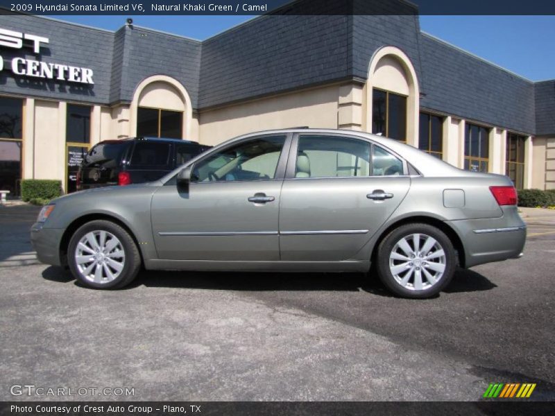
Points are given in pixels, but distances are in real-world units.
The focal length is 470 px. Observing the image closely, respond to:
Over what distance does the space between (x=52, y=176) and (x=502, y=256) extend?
16.1 metres

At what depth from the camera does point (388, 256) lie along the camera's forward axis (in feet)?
15.0

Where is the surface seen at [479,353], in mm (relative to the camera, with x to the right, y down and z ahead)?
(1393, 1001, 3264)

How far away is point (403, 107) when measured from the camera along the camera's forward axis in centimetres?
1495

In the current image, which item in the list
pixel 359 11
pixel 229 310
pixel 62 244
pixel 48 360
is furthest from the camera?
pixel 359 11

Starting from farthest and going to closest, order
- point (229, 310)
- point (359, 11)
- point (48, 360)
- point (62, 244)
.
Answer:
point (359, 11) > point (62, 244) > point (229, 310) > point (48, 360)

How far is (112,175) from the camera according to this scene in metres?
8.24

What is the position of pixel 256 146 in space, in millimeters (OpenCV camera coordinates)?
(-224, -650, 5020)

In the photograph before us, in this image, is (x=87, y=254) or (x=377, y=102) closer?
(x=87, y=254)

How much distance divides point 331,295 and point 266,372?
1.94 metres

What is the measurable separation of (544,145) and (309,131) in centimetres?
2364

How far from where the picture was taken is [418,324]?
12.6ft

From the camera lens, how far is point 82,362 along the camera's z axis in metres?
3.06

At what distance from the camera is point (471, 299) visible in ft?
15.3

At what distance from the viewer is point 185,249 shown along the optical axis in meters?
4.74

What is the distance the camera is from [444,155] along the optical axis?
18.8 meters

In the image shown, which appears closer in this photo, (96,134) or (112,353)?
(112,353)

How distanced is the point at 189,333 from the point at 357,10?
36.7 ft

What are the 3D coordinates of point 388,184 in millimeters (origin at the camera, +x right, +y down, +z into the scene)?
(1080, -227, 4625)

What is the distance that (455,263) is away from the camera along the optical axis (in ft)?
15.0

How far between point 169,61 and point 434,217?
15541 mm

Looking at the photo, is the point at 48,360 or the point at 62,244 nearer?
the point at 48,360

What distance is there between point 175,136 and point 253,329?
15782mm
